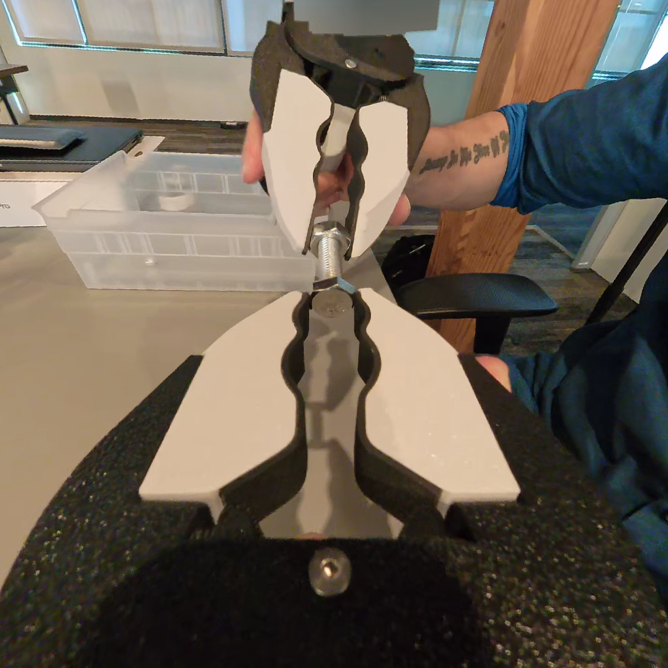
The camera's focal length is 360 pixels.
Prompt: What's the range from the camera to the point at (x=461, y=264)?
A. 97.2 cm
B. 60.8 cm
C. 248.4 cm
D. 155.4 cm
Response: A

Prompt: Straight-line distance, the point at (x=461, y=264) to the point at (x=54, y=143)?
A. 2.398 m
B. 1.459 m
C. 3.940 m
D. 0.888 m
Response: D

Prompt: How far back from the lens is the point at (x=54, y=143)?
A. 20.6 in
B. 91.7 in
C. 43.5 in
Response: A

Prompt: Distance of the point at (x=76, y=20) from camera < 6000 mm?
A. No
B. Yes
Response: B

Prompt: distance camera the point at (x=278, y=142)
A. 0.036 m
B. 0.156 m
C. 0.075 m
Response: B

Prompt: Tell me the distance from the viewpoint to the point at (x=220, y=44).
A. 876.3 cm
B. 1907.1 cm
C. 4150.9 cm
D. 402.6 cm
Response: D

